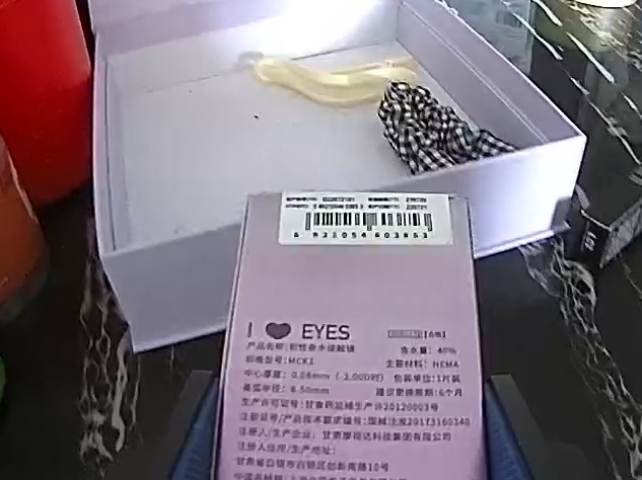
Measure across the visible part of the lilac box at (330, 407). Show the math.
Actual size: about 4.9 cm
Endpoints: (221, 407), (481, 407)
Size in the image = 481 - 221 = 260 px
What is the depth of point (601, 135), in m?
0.373
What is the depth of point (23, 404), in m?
0.242
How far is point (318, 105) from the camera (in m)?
0.397
